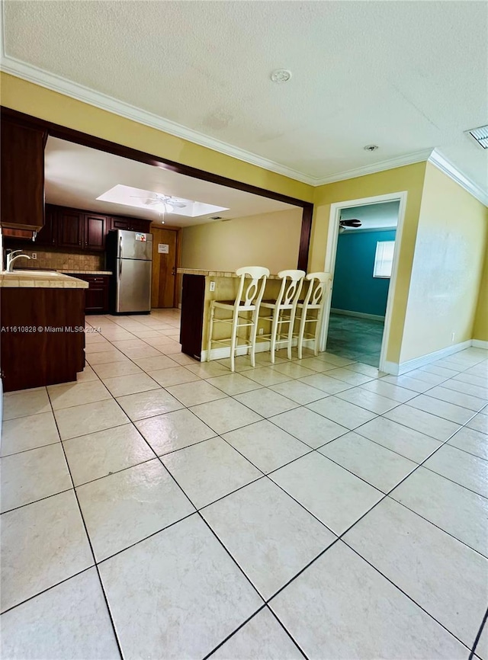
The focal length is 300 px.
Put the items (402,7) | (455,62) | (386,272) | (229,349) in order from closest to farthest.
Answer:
1. (402,7)
2. (455,62)
3. (229,349)
4. (386,272)

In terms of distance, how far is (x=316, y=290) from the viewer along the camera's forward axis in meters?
4.23

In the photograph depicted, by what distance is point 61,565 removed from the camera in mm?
1123

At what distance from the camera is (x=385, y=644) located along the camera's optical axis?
0.94 meters

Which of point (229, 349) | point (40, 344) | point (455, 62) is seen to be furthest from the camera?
point (229, 349)

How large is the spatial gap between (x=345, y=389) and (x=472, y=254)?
368 cm

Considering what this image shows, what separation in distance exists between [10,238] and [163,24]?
17.3ft

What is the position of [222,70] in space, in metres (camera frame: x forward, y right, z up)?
(2.18, -0.16, 1.86)

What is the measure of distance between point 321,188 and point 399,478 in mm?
3967

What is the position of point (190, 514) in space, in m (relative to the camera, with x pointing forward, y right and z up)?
(1.40, -0.25, -0.84)

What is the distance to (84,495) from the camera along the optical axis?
4.81 feet

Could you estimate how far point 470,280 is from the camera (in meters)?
5.04

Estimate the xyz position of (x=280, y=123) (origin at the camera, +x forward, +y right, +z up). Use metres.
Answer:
(2.85, 0.35, 1.94)

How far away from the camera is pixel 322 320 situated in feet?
14.8

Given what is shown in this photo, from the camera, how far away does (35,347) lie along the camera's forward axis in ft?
8.43

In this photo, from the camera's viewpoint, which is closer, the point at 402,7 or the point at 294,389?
the point at 402,7

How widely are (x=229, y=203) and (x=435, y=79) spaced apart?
3510 millimetres

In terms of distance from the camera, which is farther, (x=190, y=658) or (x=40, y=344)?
(x=40, y=344)

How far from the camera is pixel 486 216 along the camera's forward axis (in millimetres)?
5117

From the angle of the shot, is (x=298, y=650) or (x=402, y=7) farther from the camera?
(x=402, y=7)

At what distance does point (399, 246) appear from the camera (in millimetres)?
3518

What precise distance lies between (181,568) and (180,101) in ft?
10.5

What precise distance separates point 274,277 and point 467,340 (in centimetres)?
415
